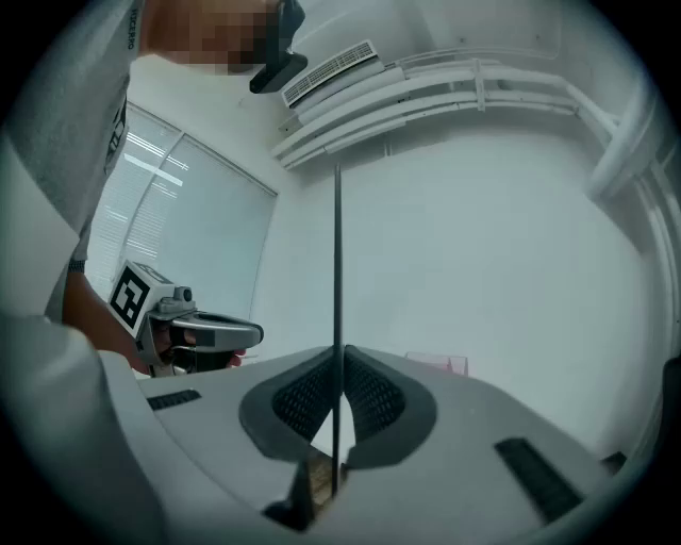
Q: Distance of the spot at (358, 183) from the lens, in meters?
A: It's roughly 1.311 m from the lens.
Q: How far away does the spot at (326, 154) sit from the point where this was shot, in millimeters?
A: About 1689 mm from the camera.
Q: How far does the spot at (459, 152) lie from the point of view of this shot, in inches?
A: Close to 35.1 in.
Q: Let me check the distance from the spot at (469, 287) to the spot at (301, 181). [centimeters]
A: Best guess: 190.2 cm.
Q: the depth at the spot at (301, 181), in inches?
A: It's roughly 67.7 in from the lens.
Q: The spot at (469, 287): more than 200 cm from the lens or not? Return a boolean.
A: false
